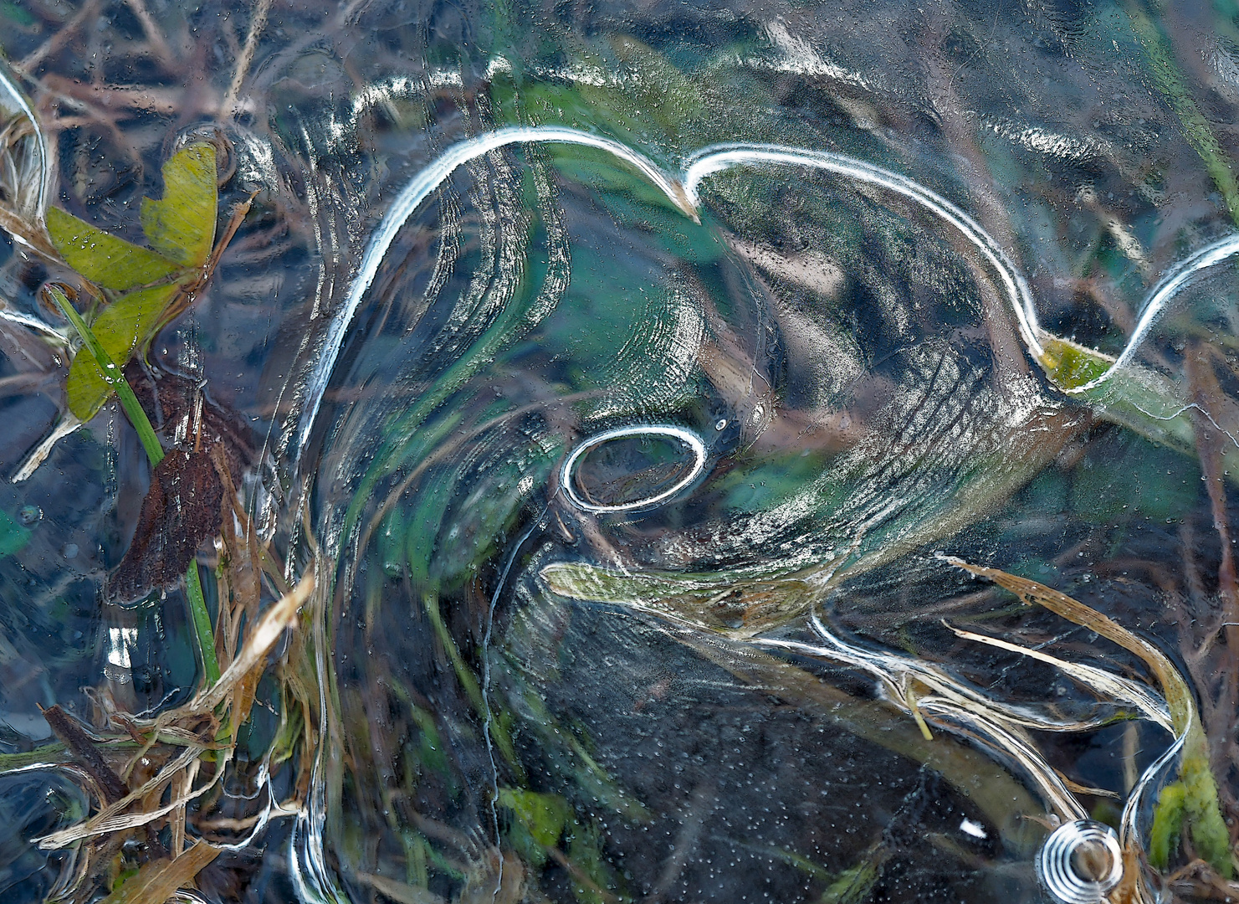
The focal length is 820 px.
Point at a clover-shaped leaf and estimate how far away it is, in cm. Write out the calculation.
Position in the image: (139, 265)
Edge pixels: (69, 409), (206, 144)
Apparent size = √((206 - 69)² + (409 - 144)²) = 298 px
Actual size ≈ 3.9 cm
Depth = focal length · actual size / apparent size = 820 · 3.9 / 298 = 10.7 cm
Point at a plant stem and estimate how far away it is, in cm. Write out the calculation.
Position in the image: (155, 460)
Edge pixels: (54, 285), (218, 680)
Apparent size = √((218 - 54)² + (680 - 285)²) = 428 px
Actual size ≈ 5.6 cm
Depth = focal length · actual size / apparent size = 820 · 5.6 / 428 = 10.7 cm
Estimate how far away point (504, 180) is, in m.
0.11
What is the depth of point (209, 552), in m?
0.11
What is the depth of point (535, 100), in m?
0.11
